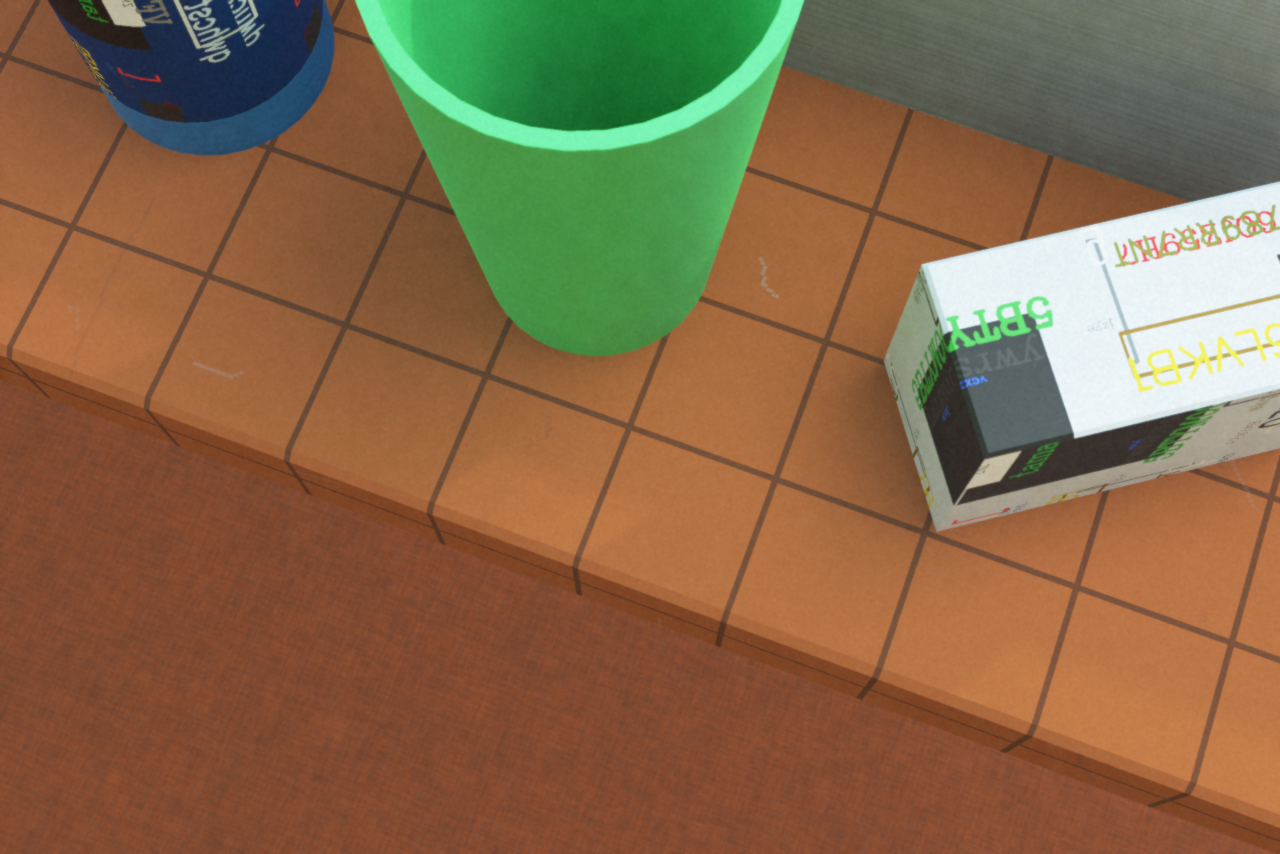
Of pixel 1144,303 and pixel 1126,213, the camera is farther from pixel 1126,213.
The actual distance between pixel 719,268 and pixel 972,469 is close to 0.081 m.
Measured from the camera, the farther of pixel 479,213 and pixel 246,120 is pixel 246,120.
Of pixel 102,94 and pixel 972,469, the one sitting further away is pixel 102,94.
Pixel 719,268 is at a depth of 0.359 m.
